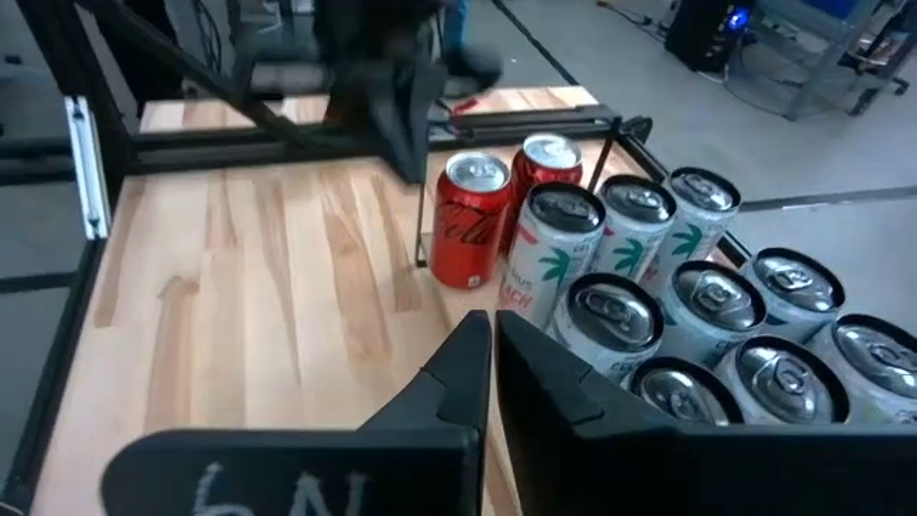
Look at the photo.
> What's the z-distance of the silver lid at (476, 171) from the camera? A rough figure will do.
39 centimetres
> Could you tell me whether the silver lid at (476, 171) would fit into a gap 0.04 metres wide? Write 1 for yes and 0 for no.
0
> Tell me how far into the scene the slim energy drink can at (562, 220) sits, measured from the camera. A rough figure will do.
31 centimetres
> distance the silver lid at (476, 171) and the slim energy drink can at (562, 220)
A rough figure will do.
11 centimetres
